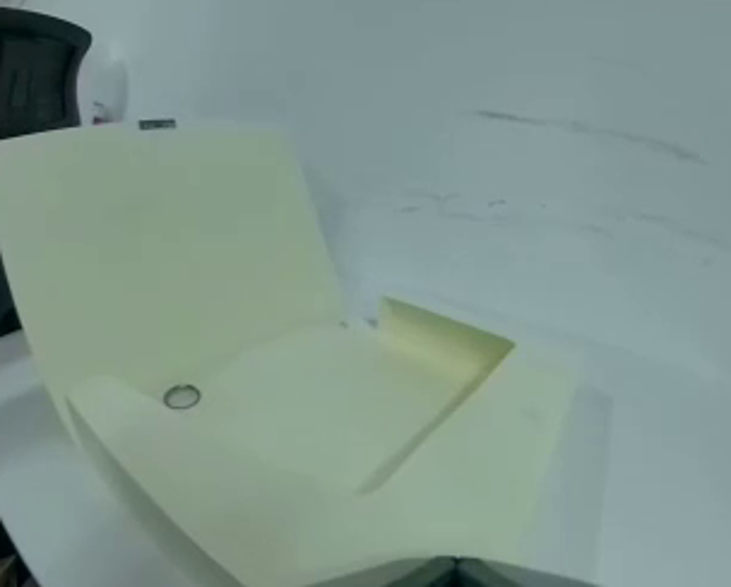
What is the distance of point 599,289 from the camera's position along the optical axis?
49.6cm

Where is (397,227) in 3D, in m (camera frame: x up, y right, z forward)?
(0.120, 0.056, 0.672)

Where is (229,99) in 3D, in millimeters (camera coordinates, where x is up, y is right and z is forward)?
(455, -325, 858)

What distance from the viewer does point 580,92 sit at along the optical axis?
0.477 metres

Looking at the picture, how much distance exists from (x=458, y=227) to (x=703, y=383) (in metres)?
0.471

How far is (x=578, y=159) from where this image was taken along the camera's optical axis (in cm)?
49.2

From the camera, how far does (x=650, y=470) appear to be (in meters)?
0.213

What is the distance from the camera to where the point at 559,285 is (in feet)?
1.743

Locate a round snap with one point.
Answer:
(183, 400)

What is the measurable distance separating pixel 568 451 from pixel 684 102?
0.533m

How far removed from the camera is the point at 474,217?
1.946 feet

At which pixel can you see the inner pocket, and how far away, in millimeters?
(424, 395), 297 millimeters

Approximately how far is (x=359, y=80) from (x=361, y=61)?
0.123 ft

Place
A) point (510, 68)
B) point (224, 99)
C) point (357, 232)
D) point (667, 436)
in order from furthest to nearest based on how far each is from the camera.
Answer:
point (224, 99) → point (357, 232) → point (510, 68) → point (667, 436)

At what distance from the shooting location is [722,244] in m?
0.383

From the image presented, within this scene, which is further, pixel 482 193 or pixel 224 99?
pixel 224 99

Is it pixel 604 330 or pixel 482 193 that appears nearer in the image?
pixel 604 330

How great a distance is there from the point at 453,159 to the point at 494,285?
21.9 cm

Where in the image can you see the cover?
(159,241)

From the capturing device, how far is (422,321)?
37.0 centimetres
